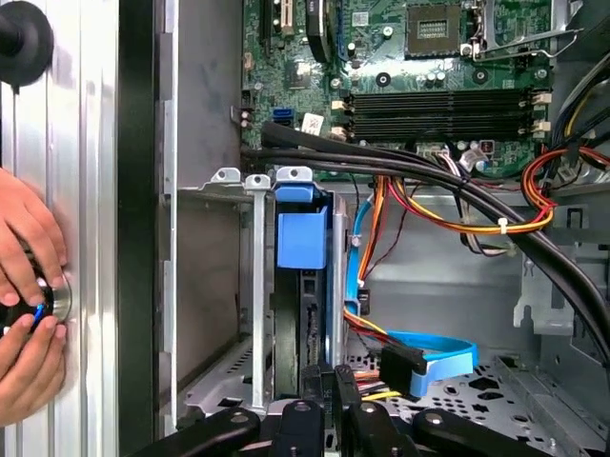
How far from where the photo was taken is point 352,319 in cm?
23.2

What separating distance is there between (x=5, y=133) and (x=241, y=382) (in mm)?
373

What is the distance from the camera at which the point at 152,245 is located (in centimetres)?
17.4

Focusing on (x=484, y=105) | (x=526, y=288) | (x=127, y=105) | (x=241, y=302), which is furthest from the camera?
(x=241, y=302)

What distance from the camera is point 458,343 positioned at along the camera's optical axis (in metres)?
0.199

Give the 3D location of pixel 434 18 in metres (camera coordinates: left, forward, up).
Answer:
(-0.102, 0.296, 0.170)

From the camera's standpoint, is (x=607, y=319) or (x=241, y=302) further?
(x=241, y=302)

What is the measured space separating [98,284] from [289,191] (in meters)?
0.294

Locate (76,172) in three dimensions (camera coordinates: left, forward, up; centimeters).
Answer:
(23.0, 37.7, 6.1)

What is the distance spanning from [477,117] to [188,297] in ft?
0.821

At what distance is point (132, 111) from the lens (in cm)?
17.4

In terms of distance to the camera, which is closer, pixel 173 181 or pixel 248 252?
pixel 173 181

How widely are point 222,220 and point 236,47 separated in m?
0.149

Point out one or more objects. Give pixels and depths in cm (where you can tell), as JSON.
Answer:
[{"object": "blue flat cable", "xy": [438, 357]}, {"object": "disk", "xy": [307, 287], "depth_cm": 18.6}]

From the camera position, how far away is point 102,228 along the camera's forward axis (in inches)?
14.72

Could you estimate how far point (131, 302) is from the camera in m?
0.176

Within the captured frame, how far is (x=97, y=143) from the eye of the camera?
14.63 inches

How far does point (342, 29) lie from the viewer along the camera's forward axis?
12.11 inches
